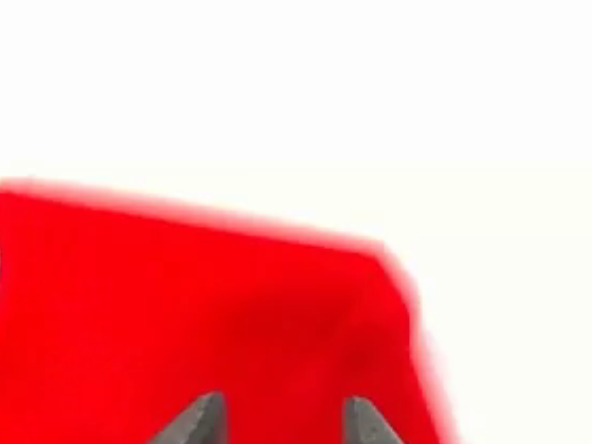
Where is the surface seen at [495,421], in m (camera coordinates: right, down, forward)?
(0.059, 0.059, 0.239)

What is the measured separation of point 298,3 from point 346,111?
1.37 inches

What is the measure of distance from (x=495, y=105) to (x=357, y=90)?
0.04 metres

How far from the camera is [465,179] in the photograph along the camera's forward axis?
9.57 inches

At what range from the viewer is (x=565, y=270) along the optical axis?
0.778 feet

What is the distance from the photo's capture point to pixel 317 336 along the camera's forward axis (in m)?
0.24

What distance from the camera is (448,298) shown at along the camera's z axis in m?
0.24

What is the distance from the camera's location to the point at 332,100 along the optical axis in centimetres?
25.0

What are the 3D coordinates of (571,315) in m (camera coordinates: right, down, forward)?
(0.080, 0.027, 0.236)

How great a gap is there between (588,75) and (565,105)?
10 millimetres

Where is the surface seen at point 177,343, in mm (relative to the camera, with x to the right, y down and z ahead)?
(-36, 36, 248)

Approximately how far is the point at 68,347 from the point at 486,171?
136mm

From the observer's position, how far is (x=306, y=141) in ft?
0.82

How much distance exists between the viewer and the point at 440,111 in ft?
0.80

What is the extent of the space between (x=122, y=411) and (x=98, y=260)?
47mm

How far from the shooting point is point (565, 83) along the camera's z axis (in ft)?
0.79

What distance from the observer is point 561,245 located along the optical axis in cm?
23.8

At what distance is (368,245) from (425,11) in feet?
0.23
